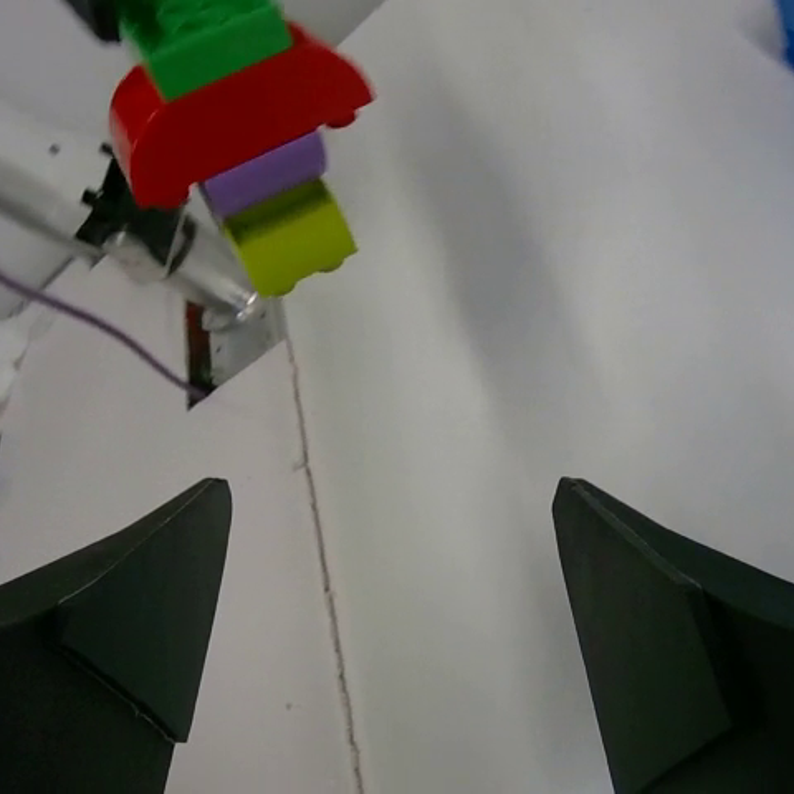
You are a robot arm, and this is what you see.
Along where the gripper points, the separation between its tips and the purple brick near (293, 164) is 2.8 inches.
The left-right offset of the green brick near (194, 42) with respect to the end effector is 1.6 inches left.
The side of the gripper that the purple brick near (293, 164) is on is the left.
